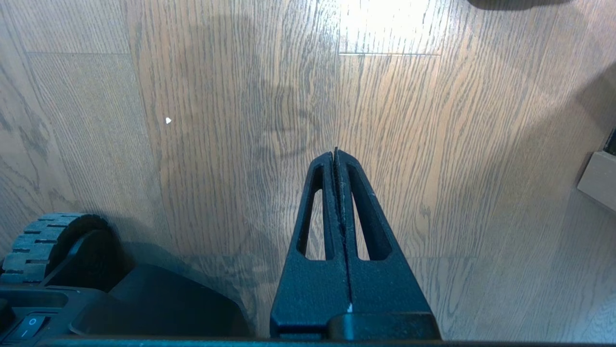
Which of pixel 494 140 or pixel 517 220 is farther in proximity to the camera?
pixel 517 220

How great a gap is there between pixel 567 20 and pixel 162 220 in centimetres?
60.4

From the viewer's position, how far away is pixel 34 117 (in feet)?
1.35

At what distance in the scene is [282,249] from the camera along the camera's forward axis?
50.3 cm

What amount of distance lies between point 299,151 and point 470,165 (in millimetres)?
245

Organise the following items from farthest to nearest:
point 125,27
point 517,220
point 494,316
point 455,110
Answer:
point 494,316 → point 517,220 → point 455,110 → point 125,27

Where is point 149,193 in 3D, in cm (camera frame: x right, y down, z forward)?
(-23.7, 3.2, 45.8)

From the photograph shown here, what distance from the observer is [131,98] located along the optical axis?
40.0 centimetres

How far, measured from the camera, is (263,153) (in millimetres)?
434

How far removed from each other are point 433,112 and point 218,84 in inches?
11.15

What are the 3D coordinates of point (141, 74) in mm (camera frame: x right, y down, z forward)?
(-211, -122, 388)

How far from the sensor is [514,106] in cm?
40.8

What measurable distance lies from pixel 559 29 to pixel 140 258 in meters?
0.68

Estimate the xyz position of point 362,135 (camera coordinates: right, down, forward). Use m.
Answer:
(0.072, -0.050, 0.424)

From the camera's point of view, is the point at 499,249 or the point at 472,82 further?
the point at 499,249

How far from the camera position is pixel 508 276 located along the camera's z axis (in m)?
0.52

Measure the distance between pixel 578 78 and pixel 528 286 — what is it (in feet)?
1.14

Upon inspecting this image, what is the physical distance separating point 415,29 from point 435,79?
68 mm

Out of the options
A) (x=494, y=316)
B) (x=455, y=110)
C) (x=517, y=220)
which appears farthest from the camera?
(x=494, y=316)

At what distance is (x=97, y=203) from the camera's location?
465 mm

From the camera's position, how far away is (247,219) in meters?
0.48

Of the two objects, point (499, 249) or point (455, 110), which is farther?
point (499, 249)

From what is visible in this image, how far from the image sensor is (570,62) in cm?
38.6
